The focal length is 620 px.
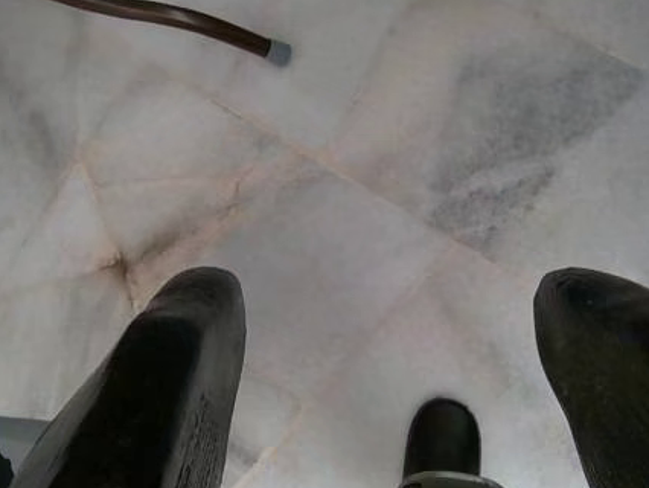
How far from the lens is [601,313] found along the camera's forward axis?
82 millimetres

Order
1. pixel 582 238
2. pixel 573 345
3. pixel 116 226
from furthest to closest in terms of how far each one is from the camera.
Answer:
pixel 116 226, pixel 582 238, pixel 573 345

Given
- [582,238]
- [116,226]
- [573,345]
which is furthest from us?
[116,226]

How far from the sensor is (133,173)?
0.723 meters

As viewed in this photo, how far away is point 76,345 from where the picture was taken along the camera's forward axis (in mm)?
703

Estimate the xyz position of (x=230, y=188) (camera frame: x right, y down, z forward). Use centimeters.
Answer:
(-10.6, -6.3, 69.9)

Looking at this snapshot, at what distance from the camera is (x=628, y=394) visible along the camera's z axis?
0.074m

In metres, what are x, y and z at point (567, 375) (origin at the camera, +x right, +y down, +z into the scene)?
(0.036, 0.020, 0.092)

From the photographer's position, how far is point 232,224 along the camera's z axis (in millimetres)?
692

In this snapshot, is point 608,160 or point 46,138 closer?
point 608,160

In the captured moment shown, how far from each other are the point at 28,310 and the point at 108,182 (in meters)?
0.181

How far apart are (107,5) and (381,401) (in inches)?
19.21

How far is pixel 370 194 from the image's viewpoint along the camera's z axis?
0.670 m

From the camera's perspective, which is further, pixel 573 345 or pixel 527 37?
pixel 527 37

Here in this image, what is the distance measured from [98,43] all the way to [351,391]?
0.525 metres

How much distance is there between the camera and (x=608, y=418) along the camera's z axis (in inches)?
3.16

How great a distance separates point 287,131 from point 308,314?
0.207 m

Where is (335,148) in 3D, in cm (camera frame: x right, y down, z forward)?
(1.3, -10.5, 68.4)

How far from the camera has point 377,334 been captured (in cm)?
64.8

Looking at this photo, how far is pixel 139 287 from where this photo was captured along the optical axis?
2.297 feet

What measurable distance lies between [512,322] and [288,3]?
0.439m

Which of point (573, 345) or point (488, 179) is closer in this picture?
point (573, 345)

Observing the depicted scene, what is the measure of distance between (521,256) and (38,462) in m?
0.619
